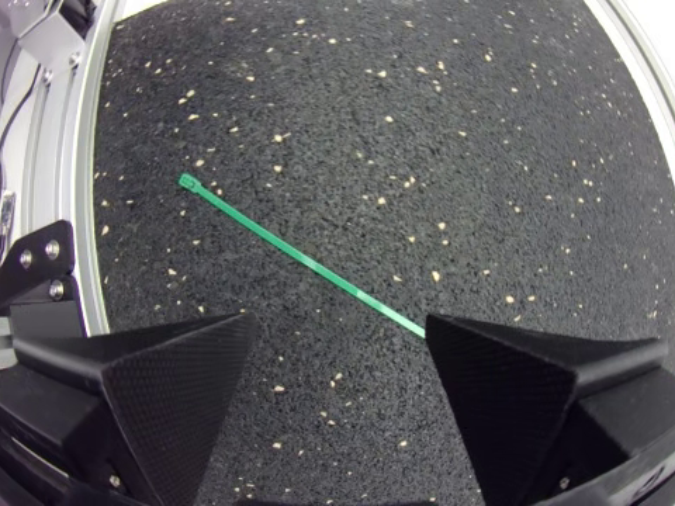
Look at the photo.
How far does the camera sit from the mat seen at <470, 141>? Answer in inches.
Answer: 8.1 in
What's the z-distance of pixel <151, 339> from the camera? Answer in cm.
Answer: 6.0 cm
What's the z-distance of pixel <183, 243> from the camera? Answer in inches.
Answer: 7.7 in
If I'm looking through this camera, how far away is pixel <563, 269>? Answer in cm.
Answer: 20.0 cm
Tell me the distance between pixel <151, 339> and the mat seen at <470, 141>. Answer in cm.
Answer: 22.3 cm
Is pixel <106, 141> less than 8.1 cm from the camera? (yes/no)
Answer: no
